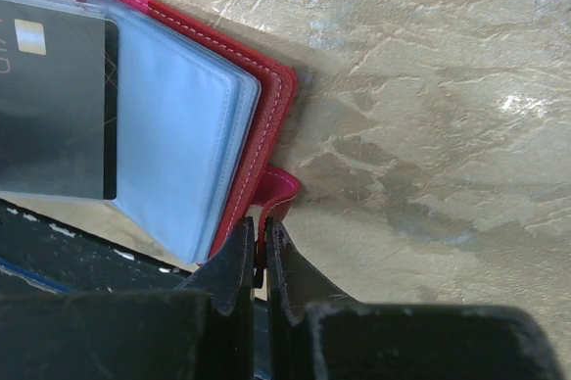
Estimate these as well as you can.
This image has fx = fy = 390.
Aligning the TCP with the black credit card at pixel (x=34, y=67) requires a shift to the left.
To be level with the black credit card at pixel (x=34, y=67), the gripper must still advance 0.03 metres.
